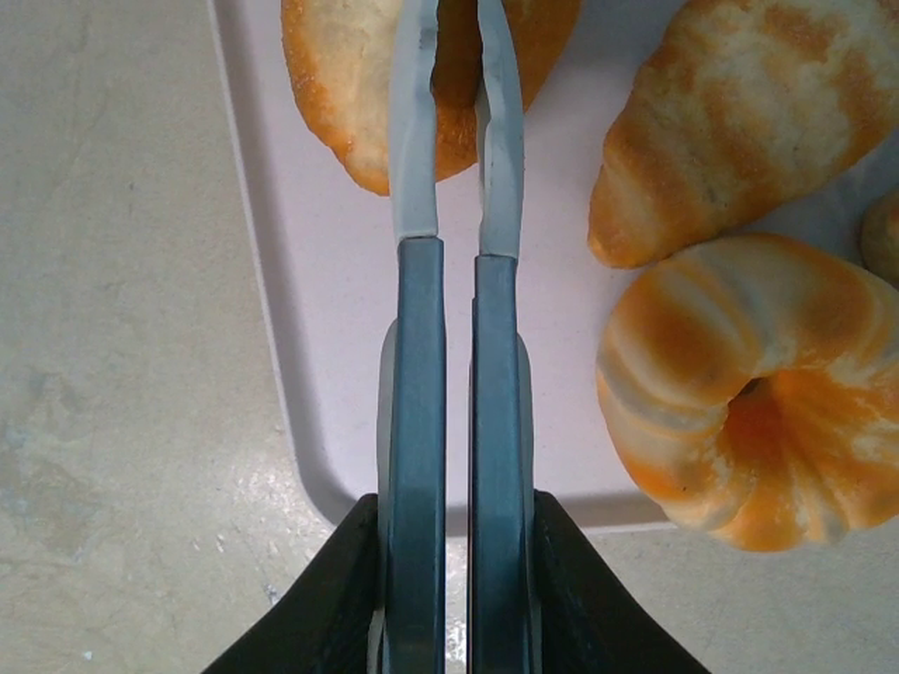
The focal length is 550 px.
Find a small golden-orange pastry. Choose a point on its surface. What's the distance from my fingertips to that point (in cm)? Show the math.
Where the fingertips would meet: pixel (458, 521), depth ≈ 9.6 cm
Small golden-orange pastry: pixel (747, 364), depth ≈ 13.8 cm
Forward = object depth − fingertip depth = 13.8 − 9.6 = 4.2 cm
Right of the fingertips ≈ 7.4 cm
Down from the fingertips ≈ -2.5 cm
Distance = √(forward² + right² + down²) = √(4.2² + 7.4² + (-2.5)²) = 8.9 cm
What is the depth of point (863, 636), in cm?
19.6
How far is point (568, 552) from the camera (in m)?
0.068
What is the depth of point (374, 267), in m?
0.214
